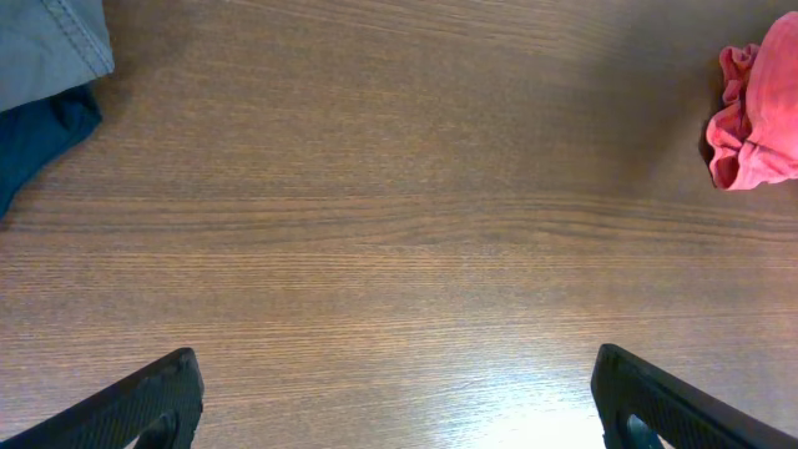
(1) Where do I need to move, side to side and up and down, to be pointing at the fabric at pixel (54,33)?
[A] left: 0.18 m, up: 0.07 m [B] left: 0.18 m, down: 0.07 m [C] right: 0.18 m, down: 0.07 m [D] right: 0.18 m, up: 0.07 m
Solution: A
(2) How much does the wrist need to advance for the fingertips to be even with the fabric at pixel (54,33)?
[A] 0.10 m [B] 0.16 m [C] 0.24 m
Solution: B
